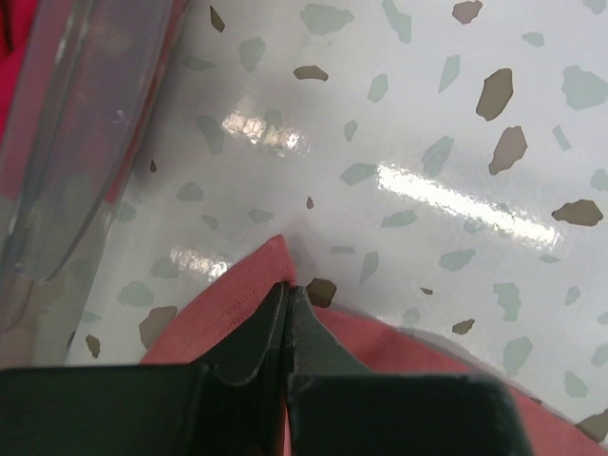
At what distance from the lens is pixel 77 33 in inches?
2.77

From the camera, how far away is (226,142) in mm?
161

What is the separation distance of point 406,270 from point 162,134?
0.404ft

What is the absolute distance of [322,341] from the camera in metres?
0.089

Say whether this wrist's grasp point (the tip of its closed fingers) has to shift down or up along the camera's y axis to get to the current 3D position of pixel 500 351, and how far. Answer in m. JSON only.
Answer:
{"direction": "down", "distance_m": 0.029}

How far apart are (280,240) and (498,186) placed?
0.095 m

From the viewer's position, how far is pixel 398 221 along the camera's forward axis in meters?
0.160

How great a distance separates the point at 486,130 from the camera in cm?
15.0

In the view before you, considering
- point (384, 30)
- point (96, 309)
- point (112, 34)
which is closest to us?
point (112, 34)

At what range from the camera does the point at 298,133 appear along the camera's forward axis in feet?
0.517

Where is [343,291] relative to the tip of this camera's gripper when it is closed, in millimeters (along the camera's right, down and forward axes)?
(23, 3, 19)

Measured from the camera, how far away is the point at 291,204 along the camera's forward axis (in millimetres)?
163

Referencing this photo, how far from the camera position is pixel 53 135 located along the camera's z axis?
0.074m

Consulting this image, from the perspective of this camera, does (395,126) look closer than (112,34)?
No

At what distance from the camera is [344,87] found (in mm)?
153

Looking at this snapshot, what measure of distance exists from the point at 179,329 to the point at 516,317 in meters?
0.152

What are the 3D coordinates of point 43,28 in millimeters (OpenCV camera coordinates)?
(-53, -40, 73)

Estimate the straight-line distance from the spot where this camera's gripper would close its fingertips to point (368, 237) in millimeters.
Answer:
42

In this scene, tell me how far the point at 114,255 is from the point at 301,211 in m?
0.092

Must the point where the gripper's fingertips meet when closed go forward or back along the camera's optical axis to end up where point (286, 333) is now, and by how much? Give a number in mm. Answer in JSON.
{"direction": "back", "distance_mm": 52}

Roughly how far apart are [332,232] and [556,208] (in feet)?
0.307

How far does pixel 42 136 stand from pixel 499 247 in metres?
0.161

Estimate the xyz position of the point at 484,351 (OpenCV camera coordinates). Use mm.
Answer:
(79, 54, 165)

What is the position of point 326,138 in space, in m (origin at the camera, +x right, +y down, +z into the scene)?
(0.007, -0.039, 0.157)

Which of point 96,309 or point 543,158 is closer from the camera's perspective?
point 543,158

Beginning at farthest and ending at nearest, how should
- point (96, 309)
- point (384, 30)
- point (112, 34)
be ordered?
point (96, 309)
point (384, 30)
point (112, 34)
